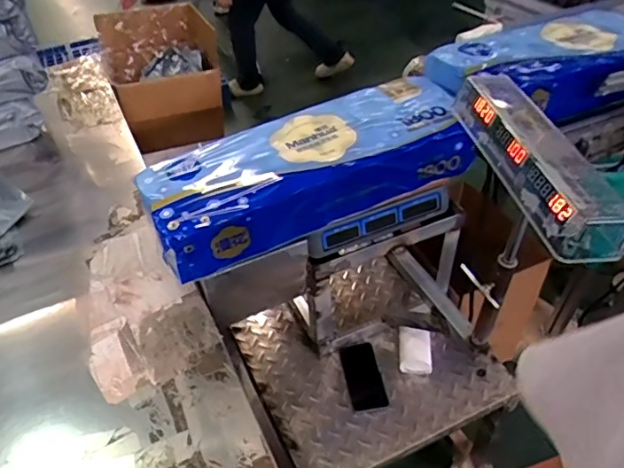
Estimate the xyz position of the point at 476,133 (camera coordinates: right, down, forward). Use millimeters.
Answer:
(212, -130, 694)

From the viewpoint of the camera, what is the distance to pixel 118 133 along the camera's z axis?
4.546 feet

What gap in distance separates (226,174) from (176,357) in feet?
1.06

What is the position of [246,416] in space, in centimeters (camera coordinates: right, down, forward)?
(-9.9, 27.7, 79.0)

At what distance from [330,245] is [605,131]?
2.086 ft

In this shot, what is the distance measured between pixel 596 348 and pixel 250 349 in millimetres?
983

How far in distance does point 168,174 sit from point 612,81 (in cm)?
89.4

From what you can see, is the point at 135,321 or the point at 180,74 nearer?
the point at 135,321

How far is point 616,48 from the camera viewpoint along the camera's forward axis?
1.15 metres

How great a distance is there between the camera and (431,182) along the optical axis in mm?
1029

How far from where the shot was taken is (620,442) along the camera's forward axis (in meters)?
0.30

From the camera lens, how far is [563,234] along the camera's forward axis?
540 millimetres

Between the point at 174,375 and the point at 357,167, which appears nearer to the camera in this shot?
the point at 174,375

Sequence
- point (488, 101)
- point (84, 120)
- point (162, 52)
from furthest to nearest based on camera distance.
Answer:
point (162, 52) > point (84, 120) > point (488, 101)

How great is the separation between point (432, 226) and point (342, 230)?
0.21m

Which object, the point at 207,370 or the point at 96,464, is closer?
the point at 96,464

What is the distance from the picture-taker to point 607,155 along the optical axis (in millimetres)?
1186

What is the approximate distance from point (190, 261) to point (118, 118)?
2.436 ft

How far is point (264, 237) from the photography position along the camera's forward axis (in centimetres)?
90.9

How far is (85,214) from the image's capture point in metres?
1.31

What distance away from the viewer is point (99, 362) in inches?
33.44

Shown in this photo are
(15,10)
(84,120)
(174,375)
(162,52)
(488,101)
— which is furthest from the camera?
(162,52)

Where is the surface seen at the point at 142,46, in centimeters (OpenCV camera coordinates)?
(-58.1, -64.1, 175.8)
